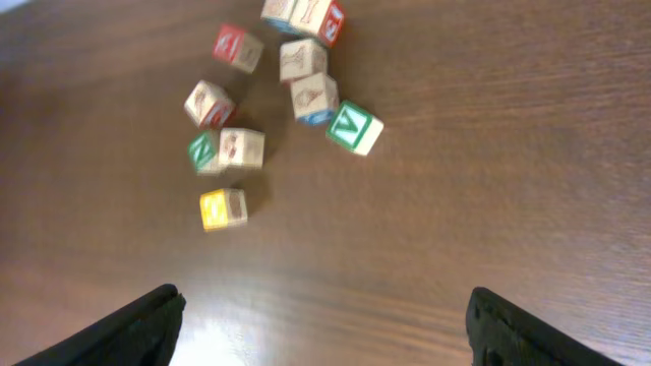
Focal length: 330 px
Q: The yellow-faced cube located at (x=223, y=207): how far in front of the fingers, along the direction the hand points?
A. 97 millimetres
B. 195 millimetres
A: B.
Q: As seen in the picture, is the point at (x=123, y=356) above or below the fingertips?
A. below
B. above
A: A.
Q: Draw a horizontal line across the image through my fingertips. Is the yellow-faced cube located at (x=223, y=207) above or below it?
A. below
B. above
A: B.
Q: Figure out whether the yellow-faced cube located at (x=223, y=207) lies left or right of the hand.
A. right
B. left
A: B.
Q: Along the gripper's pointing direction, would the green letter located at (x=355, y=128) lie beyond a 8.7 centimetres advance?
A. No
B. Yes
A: B.
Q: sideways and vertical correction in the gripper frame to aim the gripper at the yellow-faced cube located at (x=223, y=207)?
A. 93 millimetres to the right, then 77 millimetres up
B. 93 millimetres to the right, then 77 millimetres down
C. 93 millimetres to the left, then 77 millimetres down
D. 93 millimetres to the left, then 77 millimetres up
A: C.
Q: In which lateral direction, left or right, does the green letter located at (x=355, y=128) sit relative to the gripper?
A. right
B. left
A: A.
